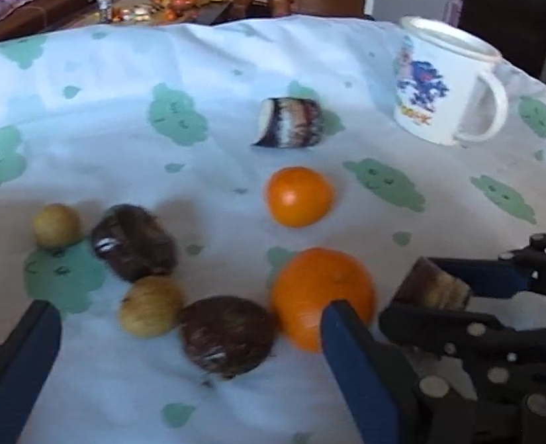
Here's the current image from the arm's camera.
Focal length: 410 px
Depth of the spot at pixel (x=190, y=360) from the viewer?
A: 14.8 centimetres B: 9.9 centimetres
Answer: A
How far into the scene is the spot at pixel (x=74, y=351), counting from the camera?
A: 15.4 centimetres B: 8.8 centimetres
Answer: A
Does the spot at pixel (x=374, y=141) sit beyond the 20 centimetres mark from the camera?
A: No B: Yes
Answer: B
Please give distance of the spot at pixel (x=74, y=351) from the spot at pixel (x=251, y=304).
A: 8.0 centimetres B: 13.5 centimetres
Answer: A
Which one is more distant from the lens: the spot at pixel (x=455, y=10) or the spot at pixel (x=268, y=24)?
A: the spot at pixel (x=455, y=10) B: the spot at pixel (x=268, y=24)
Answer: A
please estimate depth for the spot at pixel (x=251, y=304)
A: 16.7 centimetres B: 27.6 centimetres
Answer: A
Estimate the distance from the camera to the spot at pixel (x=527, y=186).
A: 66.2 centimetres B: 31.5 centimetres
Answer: B
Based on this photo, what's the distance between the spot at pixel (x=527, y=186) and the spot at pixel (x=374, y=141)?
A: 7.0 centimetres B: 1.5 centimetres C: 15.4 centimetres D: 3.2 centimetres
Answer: C
